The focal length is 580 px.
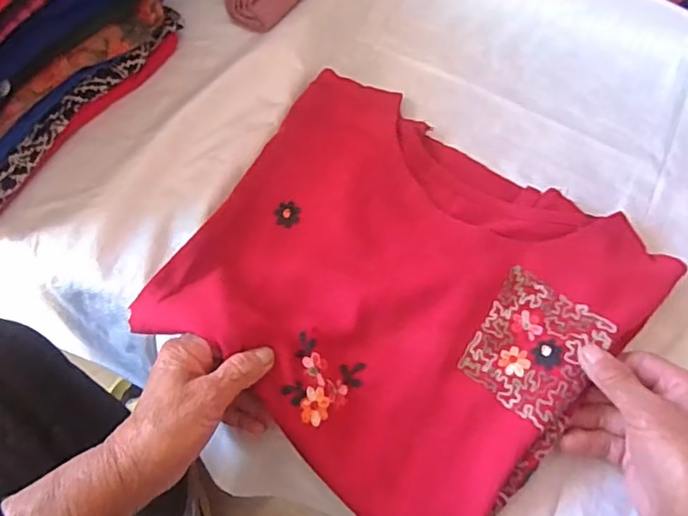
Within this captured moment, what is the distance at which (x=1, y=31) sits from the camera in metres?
0.386

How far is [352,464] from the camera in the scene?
1.277ft

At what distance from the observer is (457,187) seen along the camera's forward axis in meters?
0.496

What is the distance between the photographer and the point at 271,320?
411 millimetres

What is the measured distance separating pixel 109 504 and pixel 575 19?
59.1 cm

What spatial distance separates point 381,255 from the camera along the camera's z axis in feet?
1.517

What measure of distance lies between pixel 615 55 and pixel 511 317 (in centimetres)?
29.2

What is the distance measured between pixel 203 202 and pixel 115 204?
2.91 inches

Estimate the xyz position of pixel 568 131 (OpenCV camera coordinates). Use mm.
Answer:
(193, -110, 548)

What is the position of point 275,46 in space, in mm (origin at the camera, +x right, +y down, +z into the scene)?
(-67, -197, 542)

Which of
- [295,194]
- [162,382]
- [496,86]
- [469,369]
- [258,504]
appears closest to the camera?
[162,382]

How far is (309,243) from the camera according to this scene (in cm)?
46.4

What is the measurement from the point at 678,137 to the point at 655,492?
0.326m

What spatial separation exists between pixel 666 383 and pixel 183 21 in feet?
1.654

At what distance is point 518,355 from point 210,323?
224 mm

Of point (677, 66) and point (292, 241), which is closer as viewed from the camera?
point (292, 241)

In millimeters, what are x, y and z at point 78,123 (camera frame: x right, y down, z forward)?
(-241, -123, 497)

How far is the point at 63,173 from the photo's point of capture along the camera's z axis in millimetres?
483

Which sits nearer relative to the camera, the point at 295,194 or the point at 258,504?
the point at 295,194

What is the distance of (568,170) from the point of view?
529 millimetres

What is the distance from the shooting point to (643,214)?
51.7cm

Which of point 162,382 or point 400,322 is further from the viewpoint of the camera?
point 400,322

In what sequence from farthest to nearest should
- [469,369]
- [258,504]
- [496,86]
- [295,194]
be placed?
[258,504], [496,86], [295,194], [469,369]
